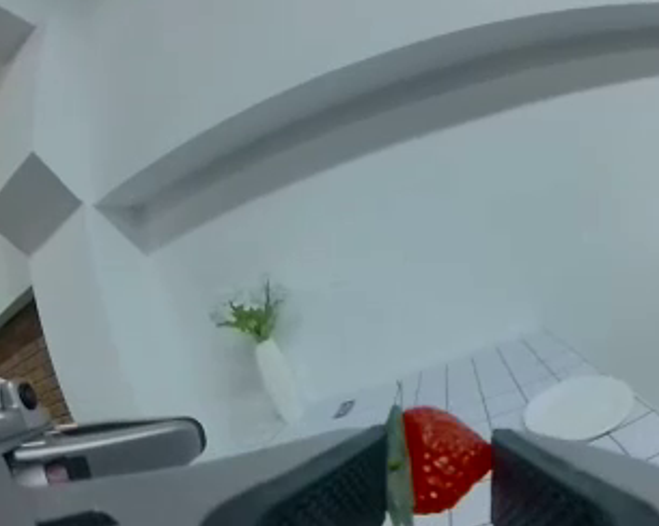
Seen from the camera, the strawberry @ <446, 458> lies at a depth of 9.1 cm.
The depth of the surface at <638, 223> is 57.7 cm.
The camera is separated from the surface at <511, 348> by 64.3 cm.
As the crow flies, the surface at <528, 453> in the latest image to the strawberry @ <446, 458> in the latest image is 2.8 cm.
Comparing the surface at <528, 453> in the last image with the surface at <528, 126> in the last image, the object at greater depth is the surface at <528, 126> in the last image.
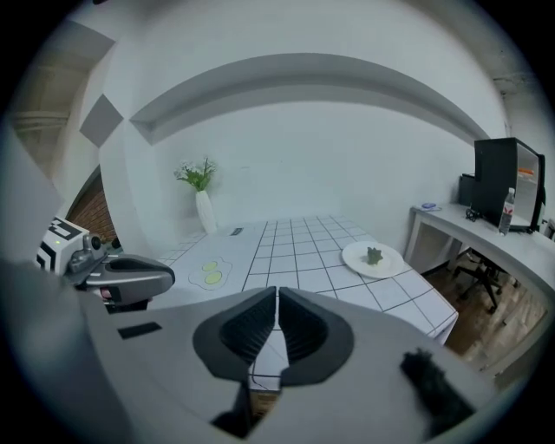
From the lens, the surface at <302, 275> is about 28.2 cm away.
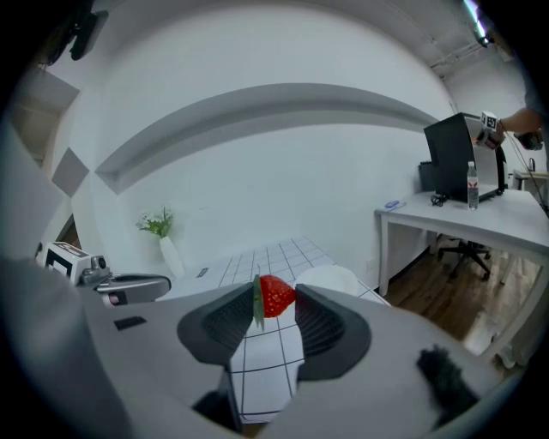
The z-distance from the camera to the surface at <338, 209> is 68.6 cm.
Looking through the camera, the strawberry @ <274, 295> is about 9.8 cm away.
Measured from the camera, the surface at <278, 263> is 45.8 cm away.
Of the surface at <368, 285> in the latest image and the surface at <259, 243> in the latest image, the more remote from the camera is the surface at <368, 285> in the latest image.
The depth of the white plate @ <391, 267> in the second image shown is 23.5 cm.
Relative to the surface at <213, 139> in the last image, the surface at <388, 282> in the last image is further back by 28.8 cm.
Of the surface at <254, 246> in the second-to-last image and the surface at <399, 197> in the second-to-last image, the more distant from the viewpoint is the surface at <399, 197> in the second-to-last image.
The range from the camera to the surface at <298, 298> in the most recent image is 9.7 cm.
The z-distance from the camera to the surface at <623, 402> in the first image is 27.8 cm.
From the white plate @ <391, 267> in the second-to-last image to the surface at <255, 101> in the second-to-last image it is 79.1 cm.
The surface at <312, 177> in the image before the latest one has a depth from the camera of 59.4 cm.
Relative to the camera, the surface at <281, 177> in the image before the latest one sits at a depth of 59.7 cm.
